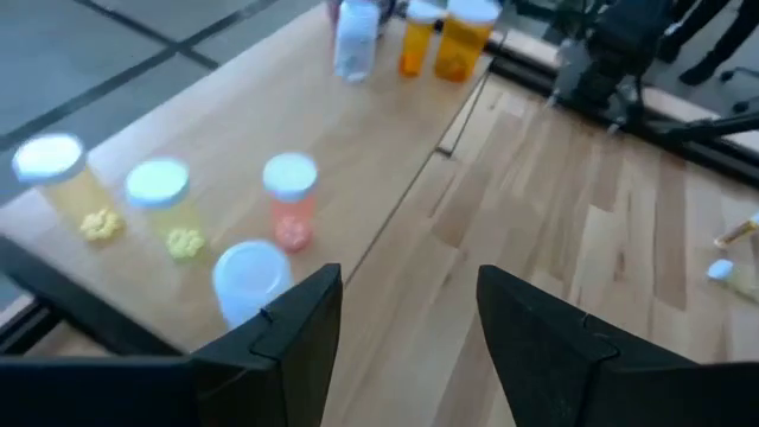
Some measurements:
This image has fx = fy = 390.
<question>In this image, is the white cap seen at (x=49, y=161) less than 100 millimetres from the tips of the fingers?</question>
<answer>nope</answer>
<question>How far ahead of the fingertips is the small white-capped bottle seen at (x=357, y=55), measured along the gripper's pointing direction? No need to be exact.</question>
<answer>265 millimetres</answer>
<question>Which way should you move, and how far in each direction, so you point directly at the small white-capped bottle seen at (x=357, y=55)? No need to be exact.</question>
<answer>33 millimetres to the left / 74 millimetres up</answer>
